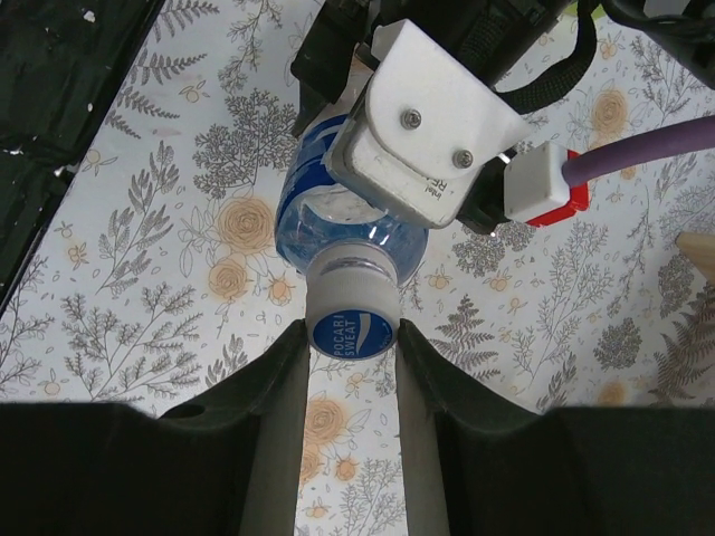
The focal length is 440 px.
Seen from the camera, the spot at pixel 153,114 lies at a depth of 11 in.
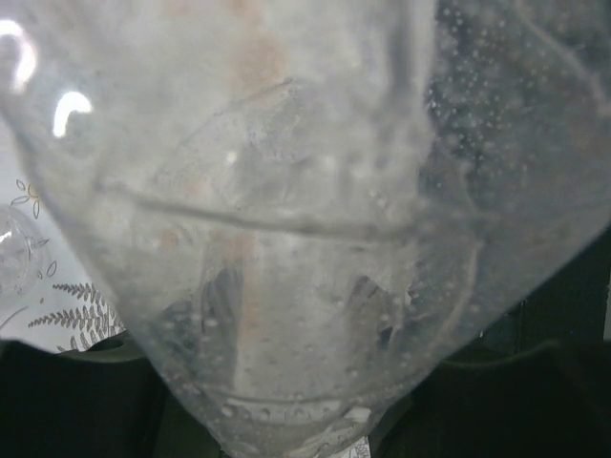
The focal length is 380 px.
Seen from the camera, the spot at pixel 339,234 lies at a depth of 9 in.
